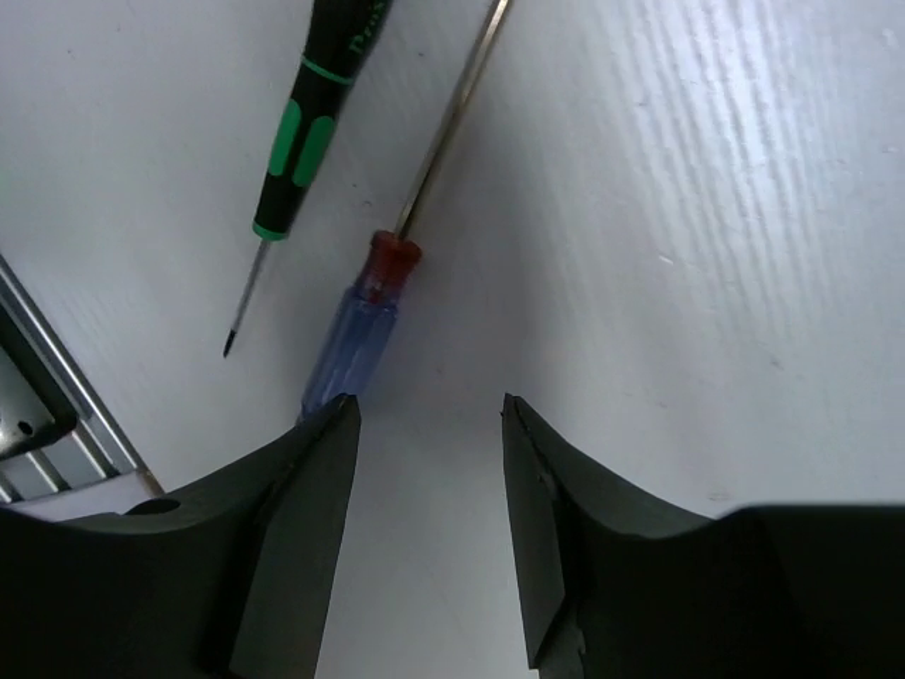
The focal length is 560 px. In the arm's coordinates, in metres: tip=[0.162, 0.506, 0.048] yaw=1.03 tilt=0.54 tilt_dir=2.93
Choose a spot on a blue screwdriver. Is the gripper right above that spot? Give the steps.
Blue screwdriver: at (352, 333)
Spot straight below the gripper: (451, 367)
Offset right in the picture: about -0.028 m
Offset up in the picture: about 0.014 m
Picture right, in the arm's axes = (cos(yaw), sin(yaw)) = (cos(1.03), sin(1.03)) = (0.515, 0.857)
Picture up, in the arm's axes = (-sin(yaw), cos(yaw)) = (-0.857, 0.515)
Move = offset right * picture right + offset up * picture up = -0.028 * (0.515, 0.857) + 0.014 * (-0.857, 0.515) = (-0.026, -0.017) m
New position = tip + move = (0.162, 0.506) + (-0.026, -0.017) = (0.136, 0.489) m
Distance to move = sqrt((-0.026)^2 + (-0.017)^2) = 0.031 m
Lined up (within 0.02 m)? 0.031 >= 0.02, so no
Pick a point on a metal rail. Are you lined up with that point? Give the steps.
Metal rail: at (74, 371)
Spot straight below the gripper: (451, 367)
Offset right in the picture: about -0.146 m
Offset up in the picture: about -0.015 m
Picture right, in the arm's axes = (cos(yaw), sin(yaw)) = (cos(1.03), sin(1.03)) = (0.515, 0.857)
Picture up, in the arm's axes = (-sin(yaw), cos(yaw)) = (-0.857, 0.515)
Move = offset right * picture right + offset up * picture up = -0.146 * (0.515, 0.857) + (-0.015) * (-0.857, 0.515) = (-0.062, -0.133) m
New position = tip + move = (0.162, 0.506) + (-0.062, -0.133) = (0.100, 0.373) m
Distance to move = sqrt((-0.062)^2 + (-0.133)^2) = 0.147 m
Lined up (within 0.02 m)? 0.147 >= 0.02, so no
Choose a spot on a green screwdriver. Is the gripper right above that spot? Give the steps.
Green screwdriver: at (304, 135)
Spot straight below the gripper: (451, 367)
Offset right in the picture: about -0.038 m
Offset up in the picture: about 0.068 m
Picture right, in the arm's axes = (cos(yaw), sin(yaw)) = (cos(1.03), sin(1.03)) = (0.515, 0.857)
Picture up, in the arm's axes = (-sin(yaw), cos(yaw)) = (-0.857, 0.515)
Move = offset right * picture right + offset up * picture up = -0.038 * (0.515, 0.857) + 0.068 * (-0.857, 0.515) = (-0.078, 0.002) m
New position = tip + move = (0.162, 0.506) + (-0.078, 0.002) = (0.084, 0.508) m
Distance to move = sqrt((-0.078)^2 + 0.002^2) = 0.078 m
Lined up (within 0.02 m)? 0.078 >= 0.02, so no
